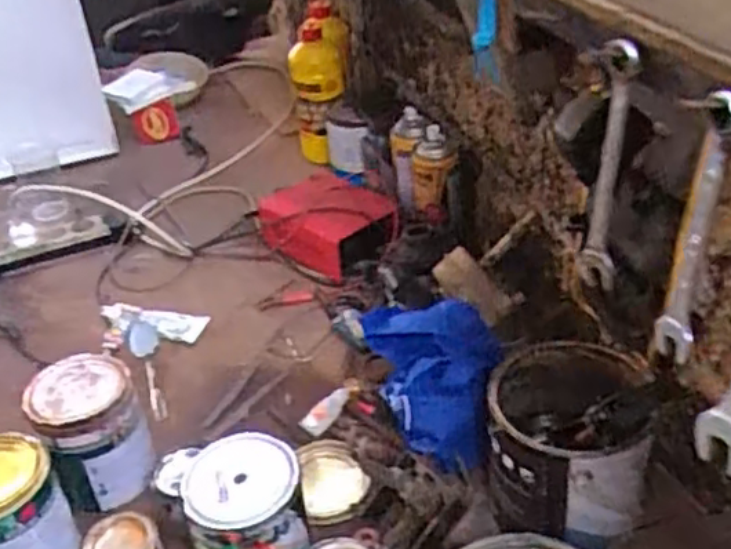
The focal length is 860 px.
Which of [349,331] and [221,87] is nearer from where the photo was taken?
[349,331]

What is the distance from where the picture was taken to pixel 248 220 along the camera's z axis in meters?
1.247

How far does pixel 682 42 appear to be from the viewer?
0.372m

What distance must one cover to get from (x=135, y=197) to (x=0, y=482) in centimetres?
70.8

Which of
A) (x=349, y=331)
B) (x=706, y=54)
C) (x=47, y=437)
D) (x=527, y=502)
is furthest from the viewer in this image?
(x=349, y=331)

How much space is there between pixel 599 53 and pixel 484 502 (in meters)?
0.543

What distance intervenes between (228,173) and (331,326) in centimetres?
48.9

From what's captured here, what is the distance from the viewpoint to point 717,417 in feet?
1.207

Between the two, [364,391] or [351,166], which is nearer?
[364,391]

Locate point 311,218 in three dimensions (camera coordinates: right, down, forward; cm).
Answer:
(-7.7, -7.9, 120.9)

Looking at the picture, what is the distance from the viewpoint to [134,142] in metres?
1.504

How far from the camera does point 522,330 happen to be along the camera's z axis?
1.028m

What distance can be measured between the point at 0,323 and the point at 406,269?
55.6cm

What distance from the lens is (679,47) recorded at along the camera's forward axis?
37.7cm

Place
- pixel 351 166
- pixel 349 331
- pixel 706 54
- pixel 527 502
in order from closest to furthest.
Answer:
1. pixel 706 54
2. pixel 527 502
3. pixel 349 331
4. pixel 351 166

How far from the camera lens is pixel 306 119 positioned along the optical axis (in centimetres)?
143.2

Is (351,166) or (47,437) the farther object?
(351,166)

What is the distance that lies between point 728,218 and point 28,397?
68.7 cm

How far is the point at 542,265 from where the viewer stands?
3.345ft

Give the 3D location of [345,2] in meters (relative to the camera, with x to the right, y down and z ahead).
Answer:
(-0.032, -0.437, 1.371)

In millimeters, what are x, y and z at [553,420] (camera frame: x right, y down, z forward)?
(190, 147, 870)

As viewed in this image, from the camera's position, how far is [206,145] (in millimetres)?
1543

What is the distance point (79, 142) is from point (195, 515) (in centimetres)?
84.0
